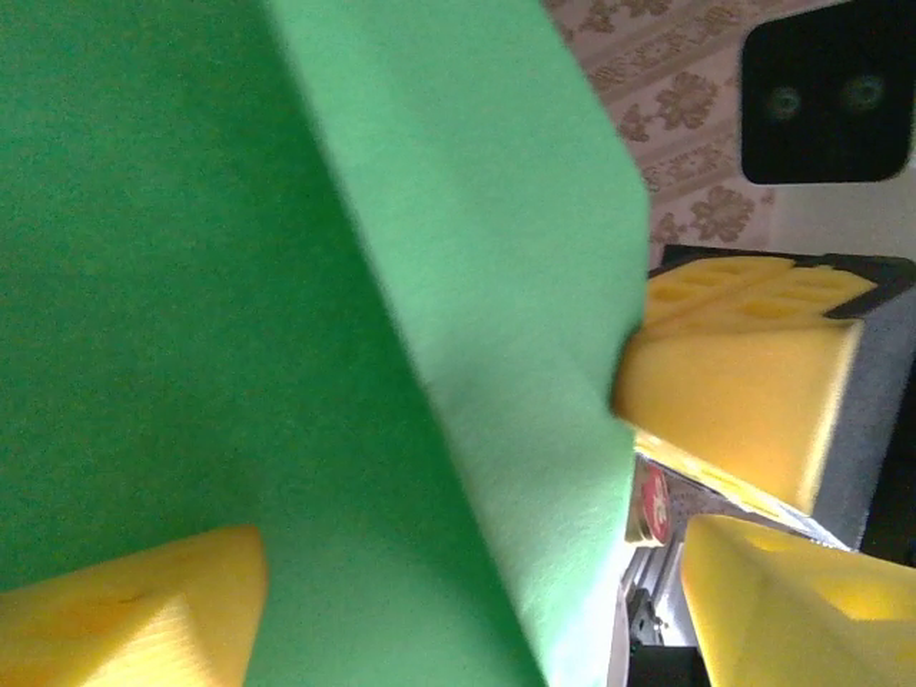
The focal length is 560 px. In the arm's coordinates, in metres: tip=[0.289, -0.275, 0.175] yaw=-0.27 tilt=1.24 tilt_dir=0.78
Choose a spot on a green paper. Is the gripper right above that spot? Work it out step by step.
Green paper: at (215, 286)
Where the gripper would land: (473, 548)
Gap right in the image ~ -0.046 m
Gap up in the image ~ 0.035 m
Image right, in the arm's axes = (cos(yaw), sin(yaw)) = (cos(-0.27), sin(-0.27)) = (0.964, -0.267)
Image up, in the arm's axes = (-sin(yaw), cos(yaw)) = (0.267, 0.964)
Move = gap right * image right + gap up * image up = -0.046 * (0.964, -0.267) + 0.035 * (0.267, 0.964) = (-0.035, 0.046) m
Target = tip + move = (0.289, -0.275) + (-0.035, 0.046) = (0.254, -0.229) m
Length of the move = sqrt((-0.035)**2 + 0.046**2) = 0.058 m
Lined up (within 0.02 m)? 0.058 >= 0.02, so no
